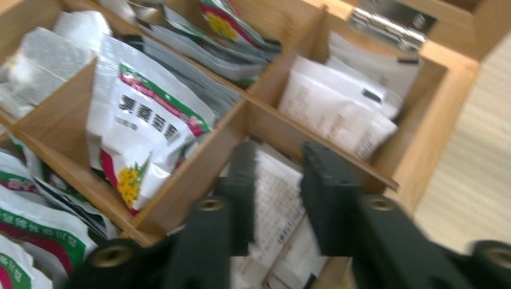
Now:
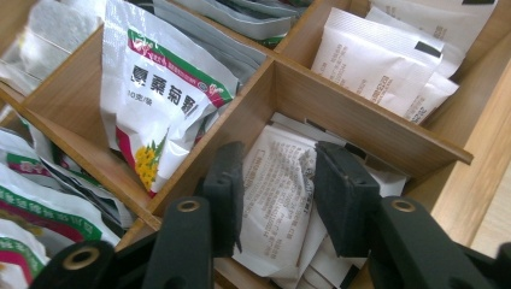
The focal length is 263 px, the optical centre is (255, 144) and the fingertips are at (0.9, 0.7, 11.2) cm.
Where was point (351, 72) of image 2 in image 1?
[312, 110]
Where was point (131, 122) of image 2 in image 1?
[116, 144]
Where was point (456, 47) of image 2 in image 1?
[396, 93]
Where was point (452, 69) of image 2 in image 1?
[393, 111]
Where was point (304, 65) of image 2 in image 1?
[271, 104]
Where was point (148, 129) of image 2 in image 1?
[132, 152]
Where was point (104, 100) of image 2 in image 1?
[91, 123]
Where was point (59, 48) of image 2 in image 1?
[51, 74]
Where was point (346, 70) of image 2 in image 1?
[308, 107]
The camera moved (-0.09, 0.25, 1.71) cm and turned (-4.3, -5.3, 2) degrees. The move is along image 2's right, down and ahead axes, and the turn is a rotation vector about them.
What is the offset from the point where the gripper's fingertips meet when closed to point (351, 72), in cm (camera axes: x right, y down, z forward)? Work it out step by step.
Same point in image 1: (312, 110)
Lens distortion: small
Without the rotation = (312, 110) rotated by (4.3, 5.3, -2) degrees = (337, 86)
Disparity in x = 337 - 351 = -14 px
Pixels from centre = 337 - 255 = 82 px
Depth = (focal length · move right - pixels from centre · move ahead) / disparity = (263 · (-0.09) - 82 · 1.71) / (-14) = (-23.67 - 140.22) / (-14) = -163.89 / (-14) = 11.7 cm
Right of the camera = (x - centre x) · depth / focal length = (351 - 255) · 11.7 / 263 = 4.3 cm
Down from the camera = (y - centre y) · depth / focal length = (72 - 144) · 11.7 / 263 = -3.2 cm
From the fingertips = (right, down, depth) - fingertips = (4.3, -3.2, 11.7) - (0.9, 0.7, 11.2) = (3.4, -3.9, 0.5) cm
Between the fingers? no
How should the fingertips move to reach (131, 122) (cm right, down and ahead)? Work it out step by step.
Same point in image 1: (116, 144)
Lens distortion: small
Without the rotation = (116, 144) rotated by (4.3, 5.3, -2) degrees = (145, 129)
Disparity in x = 145 - 131 = 14 px
Pixels from centre = 145 - 255 = -110 px
Depth = (focal length · move right - pixels from centre · move ahead) / disparity = (263 · (-0.09) - (-110) · 1.71) / 14 = (-23.67 - (-188.1)) / 14 = 164.43 / 14 = 11.7 cm
Right of the camera = (x - centre x) · depth / focal length = (131 - 255) · 11.7 / 263 = -5.5 cm
Down from the camera = (y - centre y) · depth / focal length = (122 - 144) · 11.7 / 263 = -1.0 cm
From the fingertips = (right, down, depth) - fingertips = (-5.5, -1.0, 11.7) - (0.9, 0.7, 11.2) = (-6.4, -1.7, 0.5) cm
Between the fingers? no
